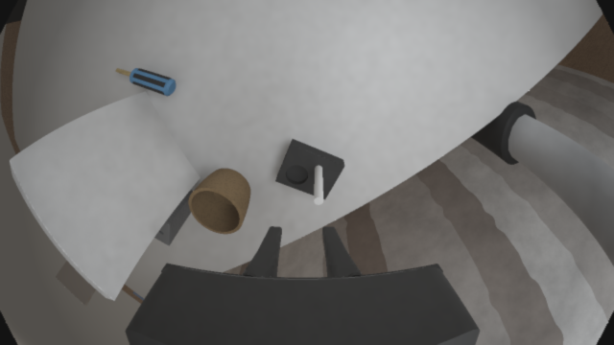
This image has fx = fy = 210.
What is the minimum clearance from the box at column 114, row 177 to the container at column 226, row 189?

Approx. 0.9 centimeters.

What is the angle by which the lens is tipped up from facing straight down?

Approx. 30°.

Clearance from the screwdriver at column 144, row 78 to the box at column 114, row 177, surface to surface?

Approx. 0.8 centimeters.

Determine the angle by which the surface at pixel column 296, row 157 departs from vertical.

Approx. 90°.

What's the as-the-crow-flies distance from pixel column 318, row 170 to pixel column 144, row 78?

Approx. 22.1 centimeters.

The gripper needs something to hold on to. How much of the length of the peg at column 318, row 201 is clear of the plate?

Approx. 5.6 centimeters.

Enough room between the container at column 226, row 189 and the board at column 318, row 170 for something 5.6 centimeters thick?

No.

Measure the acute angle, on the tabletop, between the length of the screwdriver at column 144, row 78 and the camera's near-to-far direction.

Approx. 71°.

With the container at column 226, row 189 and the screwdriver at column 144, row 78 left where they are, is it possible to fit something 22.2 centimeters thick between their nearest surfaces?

No.

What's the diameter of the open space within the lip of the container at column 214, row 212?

Approx. 6.0 centimeters.

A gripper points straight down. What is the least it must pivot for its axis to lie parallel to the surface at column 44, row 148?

Approx. 0°.

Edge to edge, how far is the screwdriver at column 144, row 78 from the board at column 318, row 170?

Approx. 14.7 centimeters.

